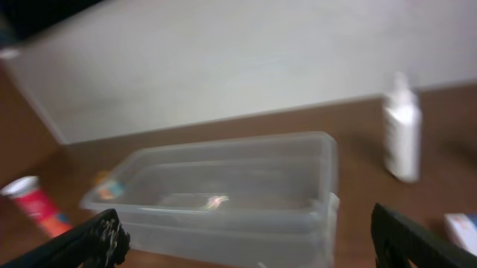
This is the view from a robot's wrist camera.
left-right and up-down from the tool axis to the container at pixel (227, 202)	left: 0.015 metres / down: 0.188 metres
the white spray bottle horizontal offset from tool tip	right: 0.191 metres
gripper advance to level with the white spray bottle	0.188 metres
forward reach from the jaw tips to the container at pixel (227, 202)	0.232 metres
